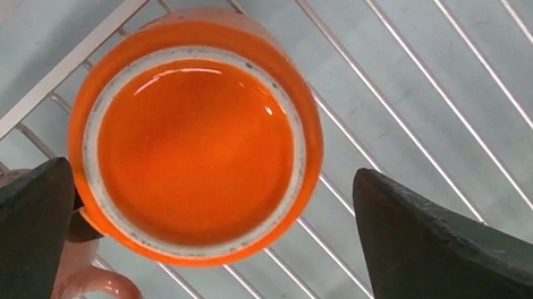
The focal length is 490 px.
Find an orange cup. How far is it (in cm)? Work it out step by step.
Location: (197, 137)
Endpoints: (164, 17), (225, 262)
Size in pixels = √((225 − 164)² + (262 − 17)²) = 252 px
Physical size ≈ 8.1 cm
Distance from the camera = focal length × physical size ÷ size in pixels = 490 × 8.1 ÷ 252 = 15.8 cm
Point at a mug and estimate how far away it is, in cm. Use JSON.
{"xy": [81, 278], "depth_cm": 21.7}
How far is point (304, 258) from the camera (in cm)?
30.7
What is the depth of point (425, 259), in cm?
9.8
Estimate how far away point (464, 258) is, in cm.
8.3
